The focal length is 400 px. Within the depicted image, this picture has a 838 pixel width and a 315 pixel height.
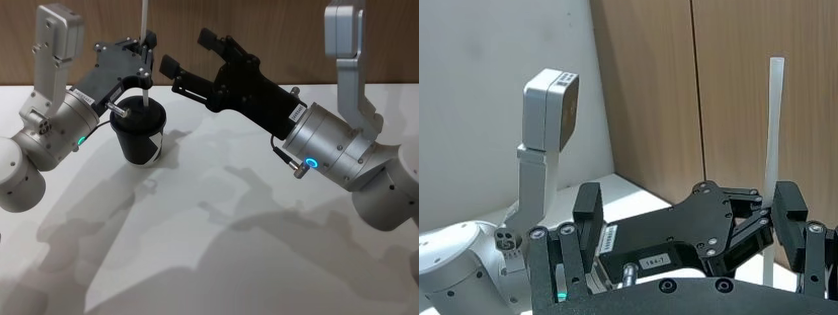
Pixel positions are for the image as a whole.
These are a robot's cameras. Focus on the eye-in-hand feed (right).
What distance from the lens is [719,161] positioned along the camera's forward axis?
0.62 m

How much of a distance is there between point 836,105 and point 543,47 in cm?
63.0

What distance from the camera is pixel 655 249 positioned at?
27.0 centimetres

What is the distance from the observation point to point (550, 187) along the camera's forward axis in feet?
0.88

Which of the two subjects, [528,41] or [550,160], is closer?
[550,160]

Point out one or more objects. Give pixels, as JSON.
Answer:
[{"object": "straw", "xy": [775, 135]}]

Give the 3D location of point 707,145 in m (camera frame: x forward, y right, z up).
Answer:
(0.633, 0.128, 0.020)

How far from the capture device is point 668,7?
62.9 cm

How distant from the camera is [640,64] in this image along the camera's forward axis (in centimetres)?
75.5

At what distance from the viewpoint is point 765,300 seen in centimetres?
11.2

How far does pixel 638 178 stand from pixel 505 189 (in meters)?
0.30

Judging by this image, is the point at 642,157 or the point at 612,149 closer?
the point at 642,157

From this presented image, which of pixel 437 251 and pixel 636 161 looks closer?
pixel 437 251

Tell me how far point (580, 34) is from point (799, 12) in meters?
0.56

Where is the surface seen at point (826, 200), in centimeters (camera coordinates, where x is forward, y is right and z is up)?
(45.0, 23.3, -5.0)

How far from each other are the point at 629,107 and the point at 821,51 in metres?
0.49

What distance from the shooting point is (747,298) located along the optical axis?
114 mm

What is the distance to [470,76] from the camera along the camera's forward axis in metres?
0.81
